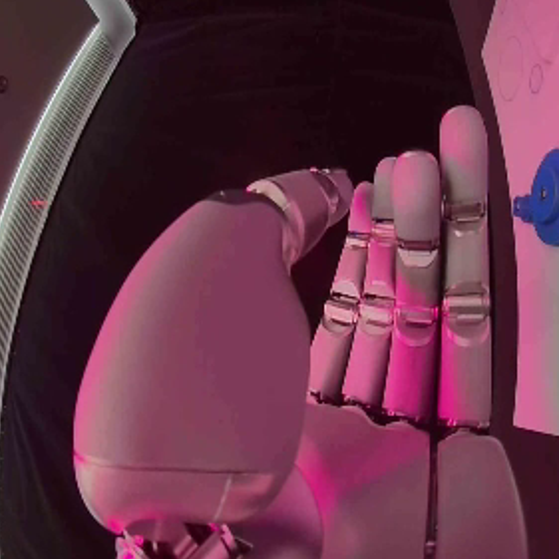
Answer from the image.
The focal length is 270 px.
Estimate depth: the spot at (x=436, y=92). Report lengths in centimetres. 61 centimetres
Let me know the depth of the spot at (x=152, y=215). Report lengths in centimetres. 89 centimetres
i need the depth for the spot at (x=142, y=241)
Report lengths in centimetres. 88 centimetres
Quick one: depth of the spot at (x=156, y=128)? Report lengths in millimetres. 1000 millimetres
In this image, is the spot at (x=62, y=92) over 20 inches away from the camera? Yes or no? Yes
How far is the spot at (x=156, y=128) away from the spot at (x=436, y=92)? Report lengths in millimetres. 1054 millimetres
